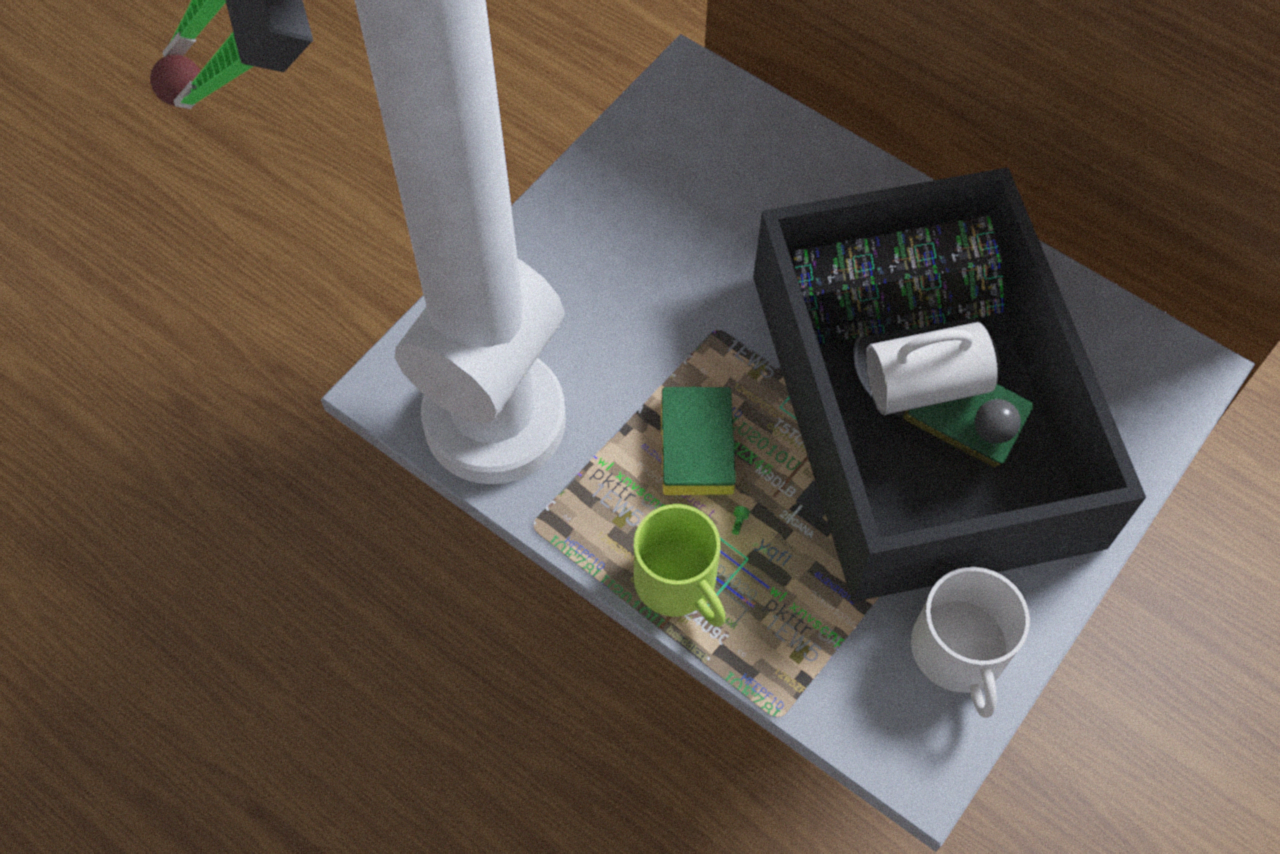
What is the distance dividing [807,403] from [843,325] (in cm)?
10.3

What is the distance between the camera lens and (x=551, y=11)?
286.3 cm

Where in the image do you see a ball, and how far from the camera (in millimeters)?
(172, 76), 1225 millimeters

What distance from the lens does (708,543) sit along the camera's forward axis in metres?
1.388

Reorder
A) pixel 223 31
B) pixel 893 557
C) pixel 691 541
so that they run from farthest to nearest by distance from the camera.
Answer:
pixel 223 31
pixel 691 541
pixel 893 557

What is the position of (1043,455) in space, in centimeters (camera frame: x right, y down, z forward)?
(40.6, 2.9, 147.6)

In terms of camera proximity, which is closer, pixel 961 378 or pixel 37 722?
pixel 961 378

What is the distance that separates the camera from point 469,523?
2.355 meters

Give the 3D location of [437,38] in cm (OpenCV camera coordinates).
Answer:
(-13.0, -25.0, 94.5)

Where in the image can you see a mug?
[971,631]

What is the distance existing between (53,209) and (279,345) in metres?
0.520

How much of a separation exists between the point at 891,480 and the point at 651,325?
301 millimetres

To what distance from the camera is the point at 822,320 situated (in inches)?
58.15

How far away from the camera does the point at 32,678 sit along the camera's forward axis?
2.230 meters

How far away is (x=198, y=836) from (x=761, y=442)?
1.149m

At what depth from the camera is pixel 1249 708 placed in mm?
2223

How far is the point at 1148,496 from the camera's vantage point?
1.462 metres

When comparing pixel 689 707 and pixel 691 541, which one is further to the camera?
pixel 689 707

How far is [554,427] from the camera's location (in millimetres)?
1453
